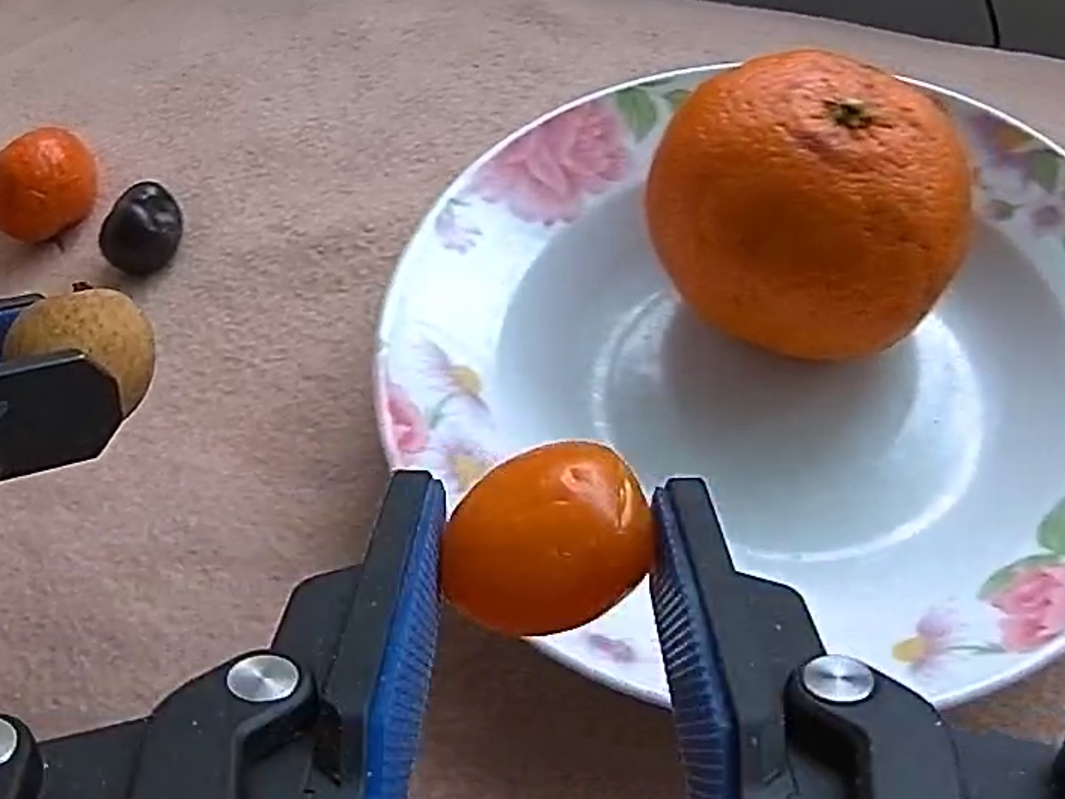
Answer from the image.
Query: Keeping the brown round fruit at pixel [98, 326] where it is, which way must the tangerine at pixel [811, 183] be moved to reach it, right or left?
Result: left
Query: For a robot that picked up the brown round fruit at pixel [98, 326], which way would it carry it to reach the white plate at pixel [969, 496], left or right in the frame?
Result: right
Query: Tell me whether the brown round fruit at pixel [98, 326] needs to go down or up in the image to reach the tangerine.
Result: up
